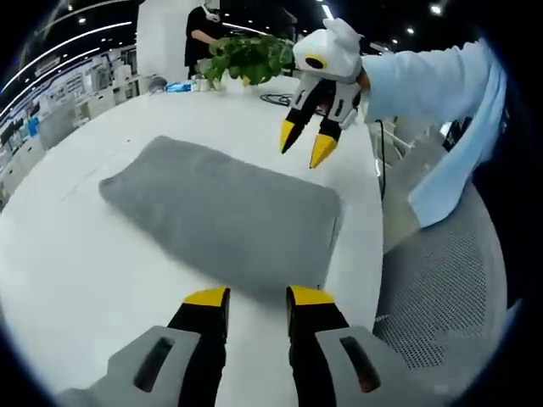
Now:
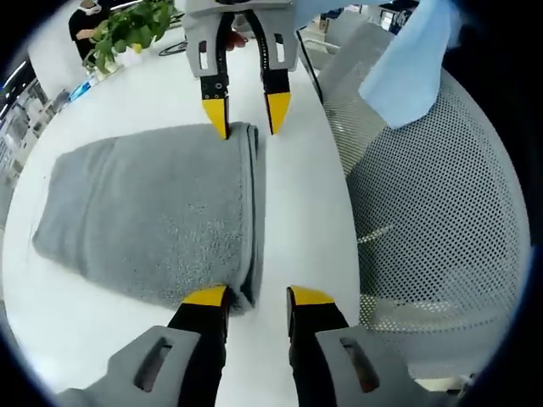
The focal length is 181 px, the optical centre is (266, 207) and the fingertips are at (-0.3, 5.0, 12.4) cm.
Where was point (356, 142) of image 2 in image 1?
[395, 234]
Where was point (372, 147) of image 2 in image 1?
[405, 239]
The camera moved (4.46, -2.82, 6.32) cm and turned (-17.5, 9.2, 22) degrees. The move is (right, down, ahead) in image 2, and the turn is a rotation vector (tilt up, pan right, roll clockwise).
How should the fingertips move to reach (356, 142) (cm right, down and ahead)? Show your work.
Same point in image 1: (395, 234)
Lens distortion: too large to triangulate
Estimated depth ≈ 18.6 cm
Right of the camera ≈ 10.7 cm
Down from the camera ≈ -7.7 cm
Offset = (right, down, depth) - fingertips = (10.7, -7.7, 18.6) - (-0.3, 5.0, 12.4) = (11.0, -12.7, 6.2) cm
Between the fingers? no
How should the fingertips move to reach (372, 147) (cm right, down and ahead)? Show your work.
Same point in image 1: (405, 239)
Lens distortion: too large to triangulate
Estimated depth ≈ 17.1 cm
Right of the camera ≈ 11.9 cm
Down from the camera ≈ -6.7 cm
Offset = (right, down, depth) - fingertips = (11.9, -6.7, 17.1) - (-0.3, 5.0, 12.4) = (12.2, -11.7, 4.7) cm
Between the fingers? no
